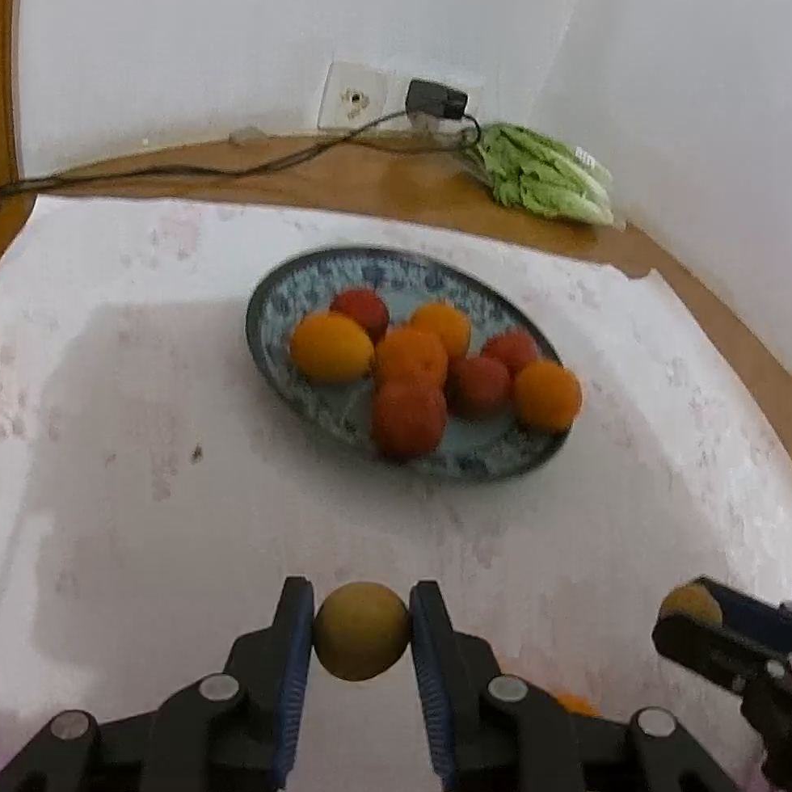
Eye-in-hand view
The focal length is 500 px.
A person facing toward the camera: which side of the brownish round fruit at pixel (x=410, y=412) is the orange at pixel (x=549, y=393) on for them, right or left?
left
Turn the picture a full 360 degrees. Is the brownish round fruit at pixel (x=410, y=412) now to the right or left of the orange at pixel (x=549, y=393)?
left
